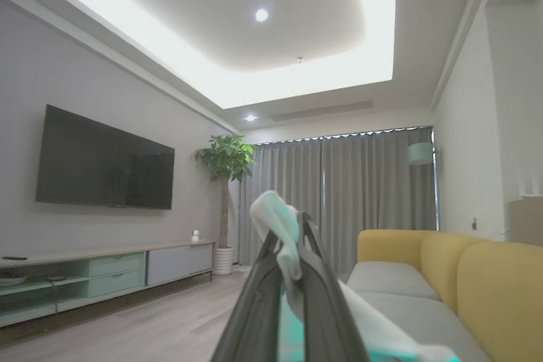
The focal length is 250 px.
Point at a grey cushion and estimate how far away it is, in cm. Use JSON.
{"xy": [378, 277], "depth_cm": 172.9}
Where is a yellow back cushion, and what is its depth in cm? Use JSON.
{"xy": [534, 289], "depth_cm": 61.3}
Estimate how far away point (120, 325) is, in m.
1.72
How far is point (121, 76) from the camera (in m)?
2.34
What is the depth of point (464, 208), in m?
2.12
